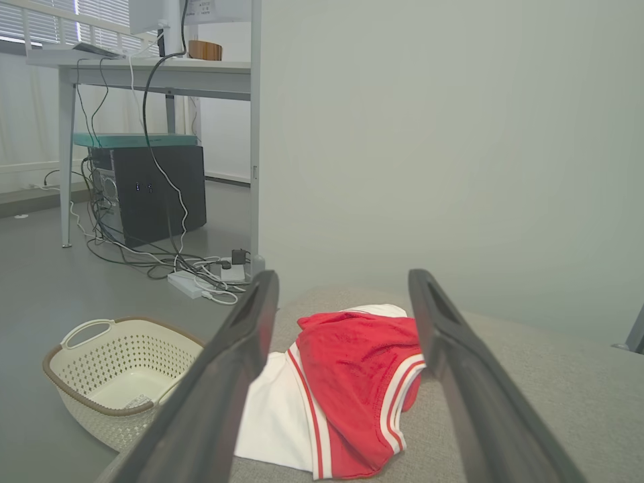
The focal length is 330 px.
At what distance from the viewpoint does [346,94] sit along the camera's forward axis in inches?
30.95

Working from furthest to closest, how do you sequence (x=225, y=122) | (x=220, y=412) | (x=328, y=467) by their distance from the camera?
(x=225, y=122) → (x=328, y=467) → (x=220, y=412)

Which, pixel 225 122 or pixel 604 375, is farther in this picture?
pixel 225 122

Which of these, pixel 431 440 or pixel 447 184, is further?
pixel 447 184

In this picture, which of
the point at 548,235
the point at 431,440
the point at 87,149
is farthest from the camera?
the point at 87,149

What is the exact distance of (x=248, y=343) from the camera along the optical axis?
0.078 m

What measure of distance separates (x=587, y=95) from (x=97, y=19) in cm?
273.0

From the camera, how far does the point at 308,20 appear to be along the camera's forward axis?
77.6cm

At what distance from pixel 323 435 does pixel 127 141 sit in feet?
5.225

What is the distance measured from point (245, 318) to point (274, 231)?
89.7cm

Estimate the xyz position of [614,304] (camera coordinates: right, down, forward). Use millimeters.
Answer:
(646, 138, 654)

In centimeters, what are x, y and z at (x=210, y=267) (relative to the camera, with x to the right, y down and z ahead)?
(-48.4, 11.4, 147.2)

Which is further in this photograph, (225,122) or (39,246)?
(225,122)

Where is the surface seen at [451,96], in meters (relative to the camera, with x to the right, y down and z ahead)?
(0.278, -0.312, 0.696)

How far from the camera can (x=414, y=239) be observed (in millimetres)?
808

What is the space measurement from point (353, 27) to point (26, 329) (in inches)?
50.03

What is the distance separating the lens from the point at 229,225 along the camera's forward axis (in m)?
2.187

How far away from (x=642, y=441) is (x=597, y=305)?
0.511 metres

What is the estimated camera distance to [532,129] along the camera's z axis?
64.6 centimetres

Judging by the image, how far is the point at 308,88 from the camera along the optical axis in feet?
2.688

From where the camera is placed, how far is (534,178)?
0.665 m

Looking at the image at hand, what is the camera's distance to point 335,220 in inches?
34.80

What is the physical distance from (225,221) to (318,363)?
2066 mm
